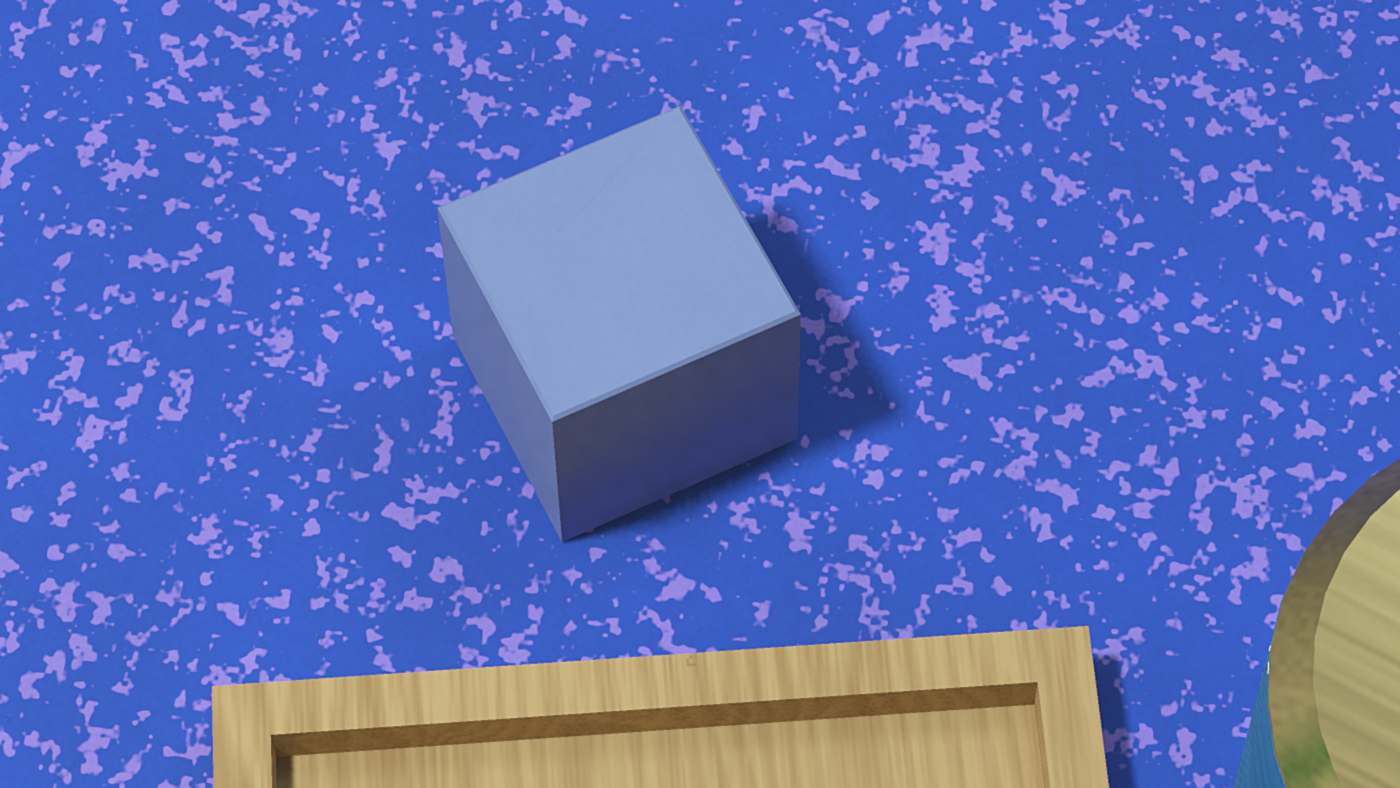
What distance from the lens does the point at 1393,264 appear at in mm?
591

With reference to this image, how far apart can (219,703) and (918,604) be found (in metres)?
0.093

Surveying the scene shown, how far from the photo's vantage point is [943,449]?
0.578m

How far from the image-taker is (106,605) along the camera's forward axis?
0.568 m

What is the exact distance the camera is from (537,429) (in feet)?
1.816

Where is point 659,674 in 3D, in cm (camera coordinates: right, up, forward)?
(-0.5, -3.6, 55.1)

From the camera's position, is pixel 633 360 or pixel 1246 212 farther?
pixel 1246 212

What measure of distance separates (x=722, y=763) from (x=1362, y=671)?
0.464 feet

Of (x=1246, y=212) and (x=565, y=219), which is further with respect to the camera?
(x=1246, y=212)

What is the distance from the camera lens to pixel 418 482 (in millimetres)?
576

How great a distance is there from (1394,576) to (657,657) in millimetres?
142

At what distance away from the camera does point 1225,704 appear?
1.836ft

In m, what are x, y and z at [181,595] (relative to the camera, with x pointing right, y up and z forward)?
(-0.069, -0.027, 0.568)

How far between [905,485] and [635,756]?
54 millimetres

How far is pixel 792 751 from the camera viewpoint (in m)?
0.554

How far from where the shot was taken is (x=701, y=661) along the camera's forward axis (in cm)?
55.2

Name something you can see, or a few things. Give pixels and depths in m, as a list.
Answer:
- cube (622,322): 0.547 m
